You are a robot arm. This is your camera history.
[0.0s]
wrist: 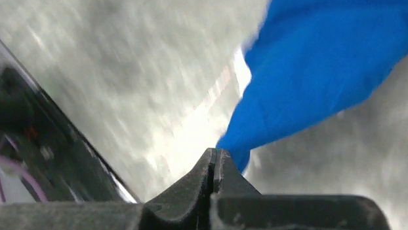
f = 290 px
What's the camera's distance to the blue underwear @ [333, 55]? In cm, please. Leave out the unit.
23.8

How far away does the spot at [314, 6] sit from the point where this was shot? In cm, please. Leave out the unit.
25.6

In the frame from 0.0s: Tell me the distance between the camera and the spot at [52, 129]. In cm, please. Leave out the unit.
42.5

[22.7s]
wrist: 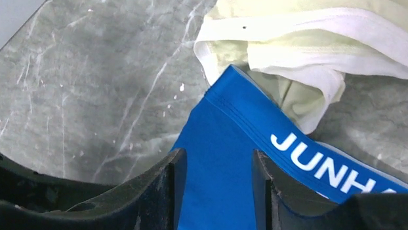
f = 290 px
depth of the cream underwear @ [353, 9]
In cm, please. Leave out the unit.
13.7

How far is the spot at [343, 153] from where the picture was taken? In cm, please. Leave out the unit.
17.9

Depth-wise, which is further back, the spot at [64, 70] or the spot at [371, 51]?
spot at [64, 70]

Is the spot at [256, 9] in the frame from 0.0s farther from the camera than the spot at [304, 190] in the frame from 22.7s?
Yes

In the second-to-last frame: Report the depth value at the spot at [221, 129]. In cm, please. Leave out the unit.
31.0

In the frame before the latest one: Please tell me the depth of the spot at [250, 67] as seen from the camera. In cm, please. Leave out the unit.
29.0

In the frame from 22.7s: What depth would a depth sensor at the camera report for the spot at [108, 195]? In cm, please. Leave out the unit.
9.1

